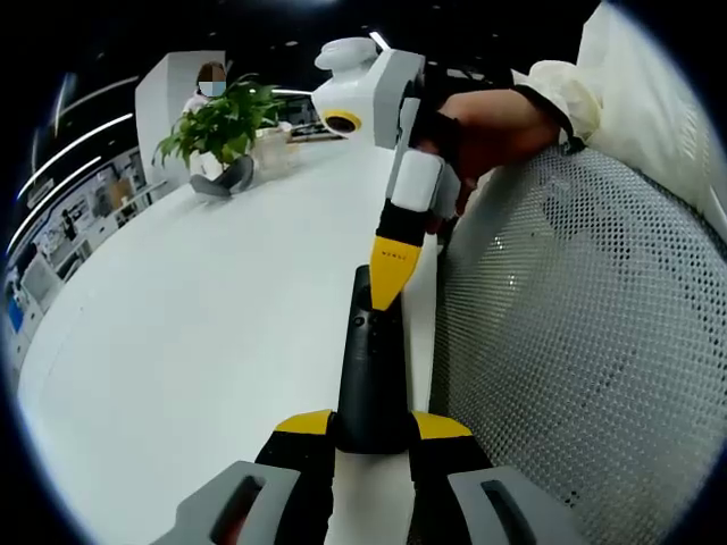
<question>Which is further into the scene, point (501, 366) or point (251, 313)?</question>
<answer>I'd go with point (251, 313).</answer>
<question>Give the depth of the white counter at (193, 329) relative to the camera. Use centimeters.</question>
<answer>Roughly 17.0cm.</answer>
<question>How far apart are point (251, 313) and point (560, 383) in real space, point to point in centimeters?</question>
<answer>The distance is about 22.0cm.</answer>
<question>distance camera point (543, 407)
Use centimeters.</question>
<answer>About 8.5cm from the camera.</answer>
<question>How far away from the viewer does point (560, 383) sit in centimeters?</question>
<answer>8.2cm.</answer>
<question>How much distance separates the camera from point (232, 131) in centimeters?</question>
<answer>The camera is 41.3cm from point (232, 131).</answer>
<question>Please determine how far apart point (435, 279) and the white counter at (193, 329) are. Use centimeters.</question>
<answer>22.7cm or so.</answer>
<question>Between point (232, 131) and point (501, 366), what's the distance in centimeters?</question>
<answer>Somewhere around 68.0cm.</answer>
